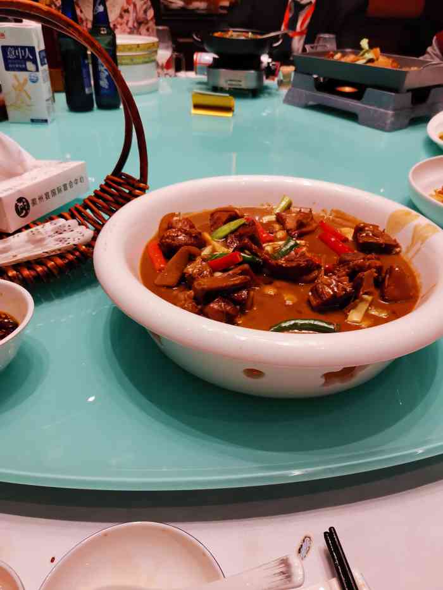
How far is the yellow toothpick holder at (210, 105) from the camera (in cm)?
119.8
